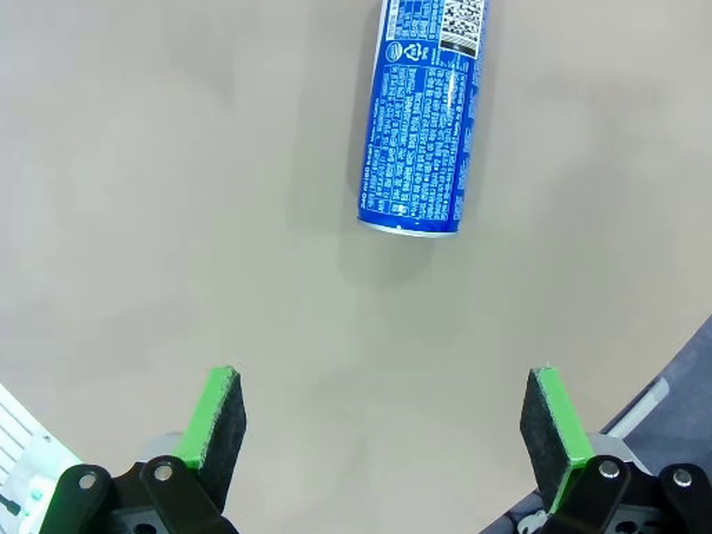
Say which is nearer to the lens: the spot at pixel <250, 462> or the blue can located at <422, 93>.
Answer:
The blue can located at <422, 93>
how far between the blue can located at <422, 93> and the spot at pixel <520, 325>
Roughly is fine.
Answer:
16 centimetres
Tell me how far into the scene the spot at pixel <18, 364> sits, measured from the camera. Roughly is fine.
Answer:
29 centimetres
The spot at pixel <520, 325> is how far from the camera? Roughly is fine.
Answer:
30 centimetres
